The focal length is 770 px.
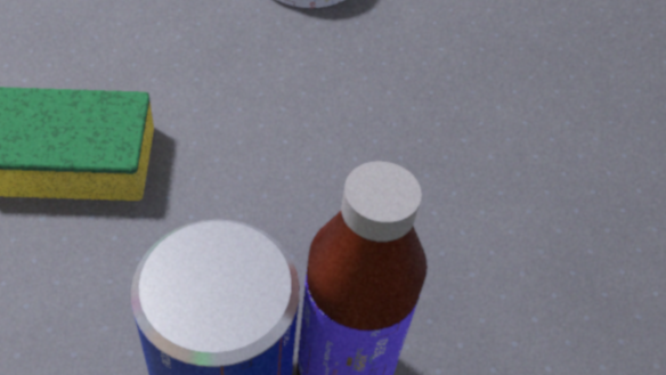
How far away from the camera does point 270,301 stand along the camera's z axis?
13.03 inches

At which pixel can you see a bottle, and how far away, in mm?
(360, 291), 322 mm

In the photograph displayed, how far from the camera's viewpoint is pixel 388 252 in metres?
0.313

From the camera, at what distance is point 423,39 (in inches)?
24.10

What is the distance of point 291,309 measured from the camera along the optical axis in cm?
33.2

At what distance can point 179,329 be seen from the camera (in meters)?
0.319

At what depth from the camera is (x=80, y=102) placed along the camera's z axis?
1.628 ft

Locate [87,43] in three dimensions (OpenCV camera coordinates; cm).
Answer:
(-18.8, -11.0, 58.0)

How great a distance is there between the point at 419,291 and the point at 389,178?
57mm

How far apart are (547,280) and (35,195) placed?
32.5cm

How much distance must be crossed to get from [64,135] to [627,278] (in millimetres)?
361

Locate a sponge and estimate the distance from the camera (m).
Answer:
(63, 144), 0.473 m

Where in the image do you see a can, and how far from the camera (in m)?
[218, 331], 0.320 m

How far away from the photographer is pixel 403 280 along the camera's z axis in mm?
324

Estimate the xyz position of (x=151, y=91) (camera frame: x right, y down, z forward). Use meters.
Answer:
(-0.132, -0.070, 0.554)

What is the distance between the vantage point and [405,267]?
0.322 metres

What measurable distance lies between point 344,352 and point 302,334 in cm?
3.3
